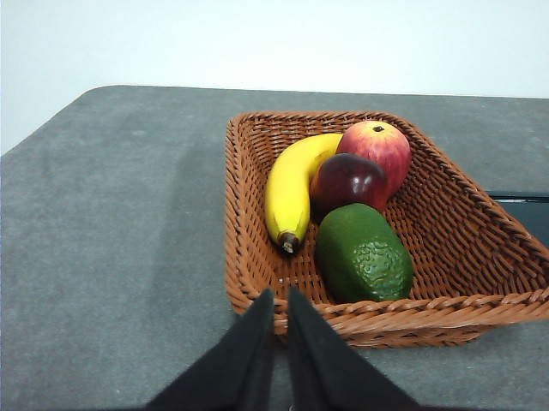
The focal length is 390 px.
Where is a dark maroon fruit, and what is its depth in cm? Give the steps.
Position in the image: (346, 181)
Edges: (312, 191), (385, 175)
Span in the image = sqrt((385 - 312)**2 + (191 - 175)**2) = 75 px
True span ~ 6.1 cm
Depth = focal length * true span / span in the image = 390 * 6.1 / 75 = 31.7 cm
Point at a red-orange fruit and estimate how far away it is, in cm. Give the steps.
Position in the image: (378, 147)
Edges: (353, 124), (403, 180)
Span in the image = sqrt((403 - 353)**2 + (180 - 124)**2) = 75 px
True span ~ 7.0 cm
Depth = focal length * true span / span in the image = 390 * 7.0 / 75 = 36.4 cm
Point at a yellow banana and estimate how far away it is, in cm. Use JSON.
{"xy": [291, 187], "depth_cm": 31.8}
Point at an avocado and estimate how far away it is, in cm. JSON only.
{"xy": [364, 254], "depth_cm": 24.0}
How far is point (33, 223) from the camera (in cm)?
35.3
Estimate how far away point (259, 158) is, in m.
0.42
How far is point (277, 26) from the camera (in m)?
0.67
